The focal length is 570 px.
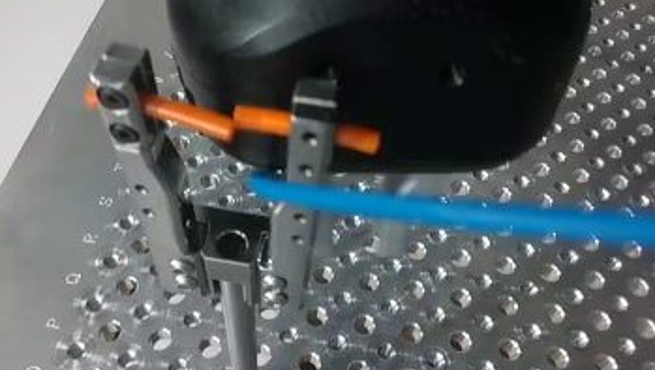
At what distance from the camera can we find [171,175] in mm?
91

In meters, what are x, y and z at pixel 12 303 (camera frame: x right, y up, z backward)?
(-0.129, -0.048, -0.229)

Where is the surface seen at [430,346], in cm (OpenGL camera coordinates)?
(4.3, -6.7, -23.4)

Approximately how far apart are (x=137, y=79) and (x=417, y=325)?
0.616 ft

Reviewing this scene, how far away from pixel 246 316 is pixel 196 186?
0.471 feet

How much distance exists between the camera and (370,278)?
251mm

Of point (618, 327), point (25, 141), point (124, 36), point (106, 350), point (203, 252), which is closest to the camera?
point (203, 252)

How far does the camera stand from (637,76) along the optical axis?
344mm

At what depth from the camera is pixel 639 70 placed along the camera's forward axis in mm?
347

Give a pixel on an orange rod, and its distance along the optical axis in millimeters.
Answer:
(194, 115), 79 millimeters

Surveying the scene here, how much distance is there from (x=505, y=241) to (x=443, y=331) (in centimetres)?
5.7

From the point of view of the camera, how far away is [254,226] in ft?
0.384

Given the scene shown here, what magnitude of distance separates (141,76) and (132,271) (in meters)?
0.181

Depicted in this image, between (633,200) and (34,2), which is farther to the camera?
(34,2)

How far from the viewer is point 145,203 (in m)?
0.094

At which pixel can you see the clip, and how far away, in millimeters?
(233,246), 116 millimeters

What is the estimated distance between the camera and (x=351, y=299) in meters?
0.243

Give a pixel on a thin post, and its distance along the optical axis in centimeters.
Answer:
[237,355], 15.8 centimeters

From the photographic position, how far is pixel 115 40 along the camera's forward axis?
0.324m

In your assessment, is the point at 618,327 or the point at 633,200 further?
the point at 633,200
